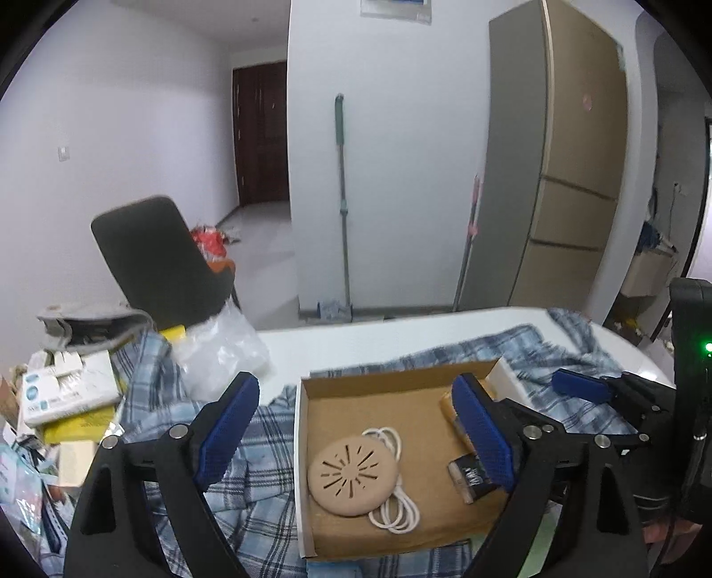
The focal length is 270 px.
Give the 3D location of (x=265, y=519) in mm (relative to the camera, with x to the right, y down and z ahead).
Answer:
(-79, 194, 174)

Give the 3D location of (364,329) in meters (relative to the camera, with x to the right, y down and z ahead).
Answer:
(0.013, 0.045, 0.416)

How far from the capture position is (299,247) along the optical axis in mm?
1339

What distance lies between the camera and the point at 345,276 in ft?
4.696

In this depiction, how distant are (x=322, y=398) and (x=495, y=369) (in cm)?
21.1

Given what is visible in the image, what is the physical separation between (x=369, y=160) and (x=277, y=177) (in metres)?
2.835

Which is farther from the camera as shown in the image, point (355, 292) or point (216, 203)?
point (216, 203)

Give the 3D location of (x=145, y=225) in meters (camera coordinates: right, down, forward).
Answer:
(-0.605, -0.216, 0.593)

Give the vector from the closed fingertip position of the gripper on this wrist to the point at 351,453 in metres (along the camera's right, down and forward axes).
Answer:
(-0.003, 0.103, 0.089)

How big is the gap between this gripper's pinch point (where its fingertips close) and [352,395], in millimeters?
180

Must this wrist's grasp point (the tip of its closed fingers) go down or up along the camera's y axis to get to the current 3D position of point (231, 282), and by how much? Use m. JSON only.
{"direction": "up", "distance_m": 0.110}

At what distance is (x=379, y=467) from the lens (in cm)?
19.8

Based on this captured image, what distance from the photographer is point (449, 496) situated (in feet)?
0.656

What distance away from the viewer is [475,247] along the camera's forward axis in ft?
4.448

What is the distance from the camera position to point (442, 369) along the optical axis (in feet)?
0.956

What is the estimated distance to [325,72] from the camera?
877 millimetres

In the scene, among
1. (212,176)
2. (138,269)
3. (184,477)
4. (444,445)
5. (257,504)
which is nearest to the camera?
(184,477)

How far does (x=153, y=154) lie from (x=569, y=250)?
2789 mm

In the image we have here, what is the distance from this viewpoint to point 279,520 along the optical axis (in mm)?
178

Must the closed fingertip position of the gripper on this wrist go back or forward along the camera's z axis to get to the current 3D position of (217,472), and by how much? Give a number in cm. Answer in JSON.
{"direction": "back", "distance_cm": 6.5}

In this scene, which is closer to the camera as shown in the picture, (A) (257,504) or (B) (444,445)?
(A) (257,504)

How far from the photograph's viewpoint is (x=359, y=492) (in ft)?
0.597

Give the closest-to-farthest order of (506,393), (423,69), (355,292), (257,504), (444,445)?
(257,504), (444,445), (506,393), (423,69), (355,292)

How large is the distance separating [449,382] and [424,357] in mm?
60

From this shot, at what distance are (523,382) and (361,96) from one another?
1.210 meters

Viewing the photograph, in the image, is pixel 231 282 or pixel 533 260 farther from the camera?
pixel 231 282

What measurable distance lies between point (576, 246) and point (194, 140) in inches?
126.70
